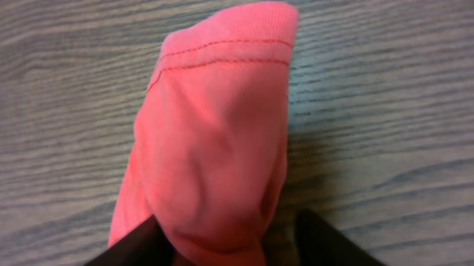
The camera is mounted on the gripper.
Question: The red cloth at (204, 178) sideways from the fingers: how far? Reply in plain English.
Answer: Looks like 10 millimeters to the left.

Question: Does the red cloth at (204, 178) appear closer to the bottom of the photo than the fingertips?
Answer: No.

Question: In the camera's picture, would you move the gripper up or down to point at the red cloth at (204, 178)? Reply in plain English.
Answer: Shift up.

